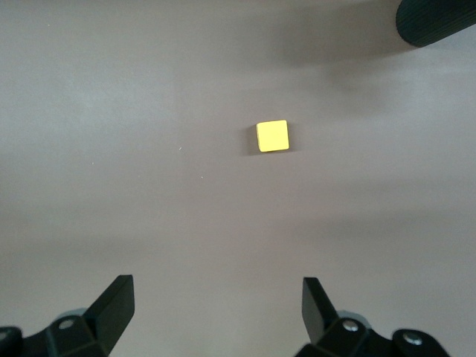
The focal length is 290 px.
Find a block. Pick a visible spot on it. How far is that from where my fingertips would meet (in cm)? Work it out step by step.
Where the fingertips would meet: pixel (220, 284), depth ≈ 16.4 cm
Block: pixel (272, 136), depth ≈ 49.0 cm
Ahead = object depth - fingertip depth = 49.0 - 16.4 = 32.6 cm
Right of the fingertips ≈ 6.6 cm
Down from the fingertips ≈ -13.3 cm
Total distance = sqrt(ahead^2 + right^2 + down^2) = sqrt(32.6^2 + 6.6^2 + (-13.3)^2) = 35.8 cm
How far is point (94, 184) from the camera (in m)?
0.566
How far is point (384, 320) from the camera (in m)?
0.604
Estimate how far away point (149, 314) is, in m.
0.614
